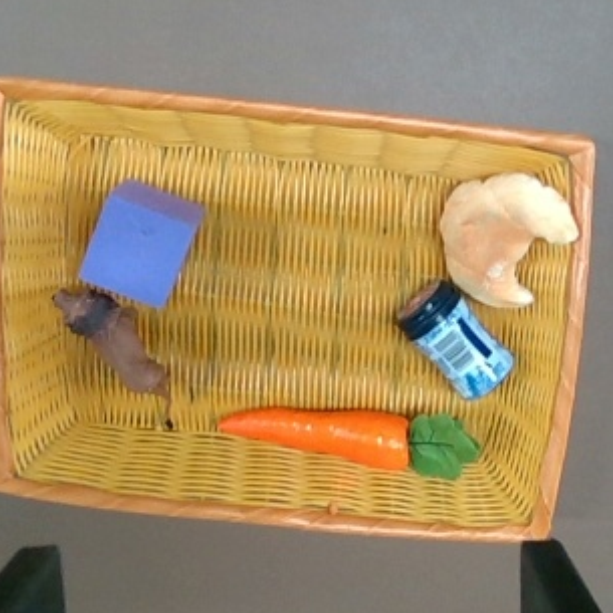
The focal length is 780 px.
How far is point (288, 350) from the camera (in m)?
0.58
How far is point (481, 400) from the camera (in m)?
0.58
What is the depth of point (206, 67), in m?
0.55
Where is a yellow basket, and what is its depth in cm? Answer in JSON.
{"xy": [316, 238], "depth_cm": 56.6}
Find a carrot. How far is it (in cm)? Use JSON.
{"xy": [378, 439], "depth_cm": 56.1}
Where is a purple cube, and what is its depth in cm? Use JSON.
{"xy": [147, 228], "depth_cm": 50.2}
